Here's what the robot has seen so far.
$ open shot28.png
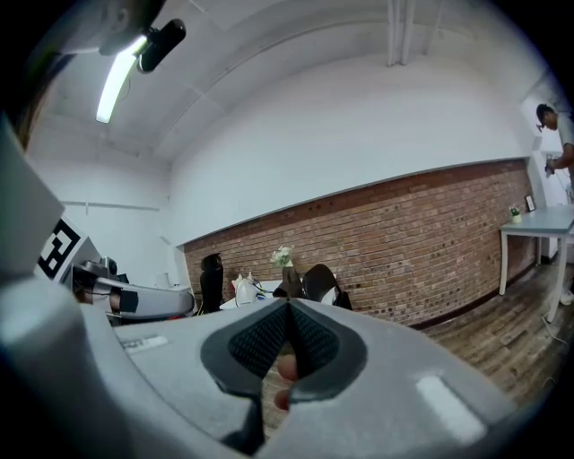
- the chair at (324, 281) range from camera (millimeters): 789
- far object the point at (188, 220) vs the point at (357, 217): point at (188, 220)
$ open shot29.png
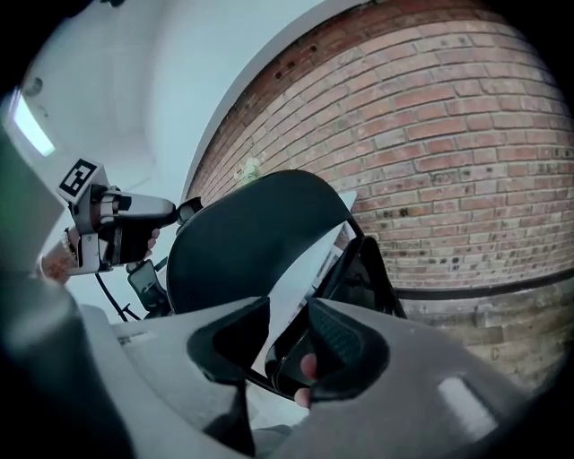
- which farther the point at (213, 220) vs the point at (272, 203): point at (272, 203)
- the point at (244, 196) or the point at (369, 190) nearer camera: point at (244, 196)
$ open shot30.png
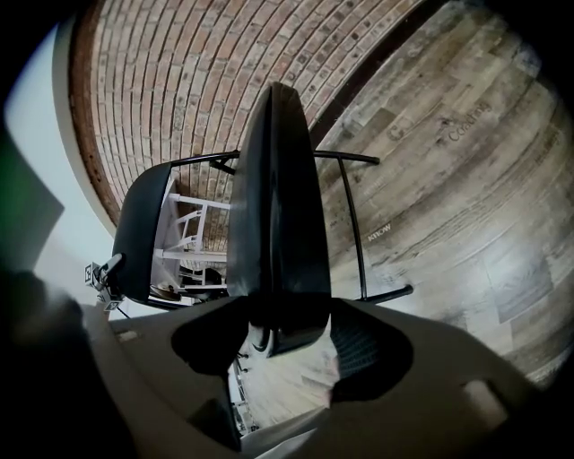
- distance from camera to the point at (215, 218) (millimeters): 1043
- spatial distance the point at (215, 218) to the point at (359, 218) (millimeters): 1042
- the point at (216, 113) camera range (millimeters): 456
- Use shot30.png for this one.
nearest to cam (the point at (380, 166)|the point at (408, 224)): point at (408, 224)
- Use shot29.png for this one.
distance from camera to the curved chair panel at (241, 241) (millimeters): 218
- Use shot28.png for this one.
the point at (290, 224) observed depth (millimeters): 1286
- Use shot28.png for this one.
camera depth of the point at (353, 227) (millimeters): 1079
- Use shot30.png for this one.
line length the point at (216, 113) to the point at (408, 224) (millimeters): 847
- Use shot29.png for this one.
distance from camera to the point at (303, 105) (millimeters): 445
